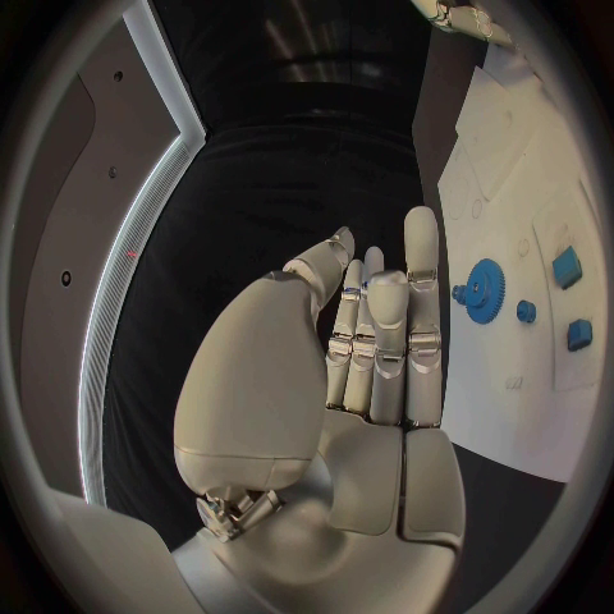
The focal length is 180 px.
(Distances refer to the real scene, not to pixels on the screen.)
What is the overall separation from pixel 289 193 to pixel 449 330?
2.760 ft

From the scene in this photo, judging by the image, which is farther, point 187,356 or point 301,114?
point 301,114

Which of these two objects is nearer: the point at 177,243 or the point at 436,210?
the point at 436,210

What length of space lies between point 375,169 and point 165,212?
156.3 centimetres

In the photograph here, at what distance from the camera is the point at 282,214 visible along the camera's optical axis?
78.1 cm

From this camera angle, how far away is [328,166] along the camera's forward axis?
0.828m

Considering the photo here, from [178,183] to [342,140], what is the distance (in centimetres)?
143.4

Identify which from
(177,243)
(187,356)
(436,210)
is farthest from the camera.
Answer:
(177,243)

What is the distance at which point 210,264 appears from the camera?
77.7 cm

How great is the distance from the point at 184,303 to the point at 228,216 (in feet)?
1.449

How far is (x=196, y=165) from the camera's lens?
1170 millimetres

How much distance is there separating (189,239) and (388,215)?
3.570 feet

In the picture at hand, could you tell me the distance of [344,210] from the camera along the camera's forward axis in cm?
73.0

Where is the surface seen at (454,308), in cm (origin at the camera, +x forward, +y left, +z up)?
(20.2, -21.6, -0.2)

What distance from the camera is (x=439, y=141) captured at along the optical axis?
255 millimetres

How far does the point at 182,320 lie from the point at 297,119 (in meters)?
1.377

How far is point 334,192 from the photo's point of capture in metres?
0.768

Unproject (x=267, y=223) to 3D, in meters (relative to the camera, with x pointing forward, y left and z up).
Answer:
(0.779, 0.198, 0.324)

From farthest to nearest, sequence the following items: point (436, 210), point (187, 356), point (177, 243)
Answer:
point (177, 243) > point (187, 356) > point (436, 210)

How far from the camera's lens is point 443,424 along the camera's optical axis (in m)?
0.178

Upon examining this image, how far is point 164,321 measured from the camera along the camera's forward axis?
0.738 metres

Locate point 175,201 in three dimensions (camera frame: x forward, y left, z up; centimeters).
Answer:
(106.0, 108.8, 69.2)

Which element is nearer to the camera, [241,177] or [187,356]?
[187,356]
